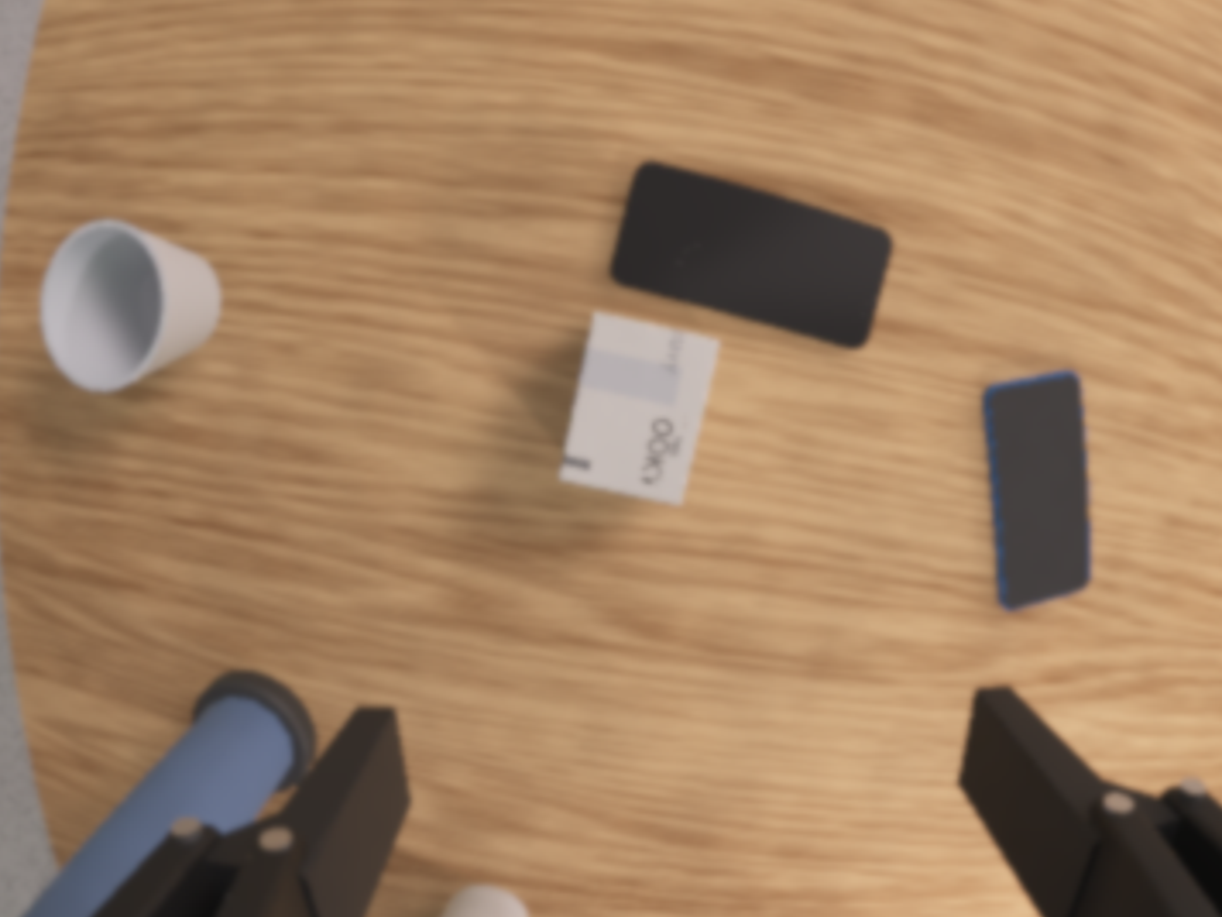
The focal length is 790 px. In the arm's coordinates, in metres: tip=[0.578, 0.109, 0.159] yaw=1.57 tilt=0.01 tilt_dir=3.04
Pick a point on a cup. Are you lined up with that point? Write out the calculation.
Cup: pixel (121, 303)
Going straight down, the gripper lands at: (651, 476)
Gap right in the picture ≈ -0.314 m
Gap up in the picture ≈ 0.109 m
Picture right, in the arm's axes = (cos(yaw), sin(yaw)) = (cos(1.57), sin(1.57)) = (0.001, 1.000)
Picture up, in the arm's axes = (-sin(yaw), cos(yaw)) = (-1.000, 0.001)
Move = gap right · picture right + gap up · picture up = -0.314 · (0.001, 1.000) + 0.109 · (-1.000, 0.001) = (-0.109, -0.314) m
Goal = tip + move = (0.578, 0.109) + (-0.109, -0.314) = (0.469, -0.205) m
Distance to move = √((-0.109)² + (-0.314)²) = 0.332 m
Lined up (within 0.02 m)? 0.332 ≥ 0.02, so no
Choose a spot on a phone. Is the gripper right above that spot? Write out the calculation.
Phone: pixel (750, 255)
Going straight down, the gripper lands at: (651, 476)
Gap right in the picture ≈ 0.057 m
Gap up in the picture ≈ 0.109 m
Picture right, in the arm's axes = (cos(yaw), sin(yaw)) = (cos(1.57), sin(1.57)) = (0.001, 1.000)
Picture up, in the arm's axes = (-sin(yaw), cos(yaw)) = (-1.000, 0.001)
Move = gap right · picture right + gap up · picture up = 0.057 · (0.001, 1.000) + 0.109 · (-1.000, 0.001) = (-0.109, 0.057) m
Goal = tip + move = (0.578, 0.109) + (-0.109, 0.057) = (0.469, 0.166) m
Distance to move = √((-0.109)² + 0.057²) = 0.123 m
Lined up (within 0.02 m)? 0.123 ≥ 0.02, so no
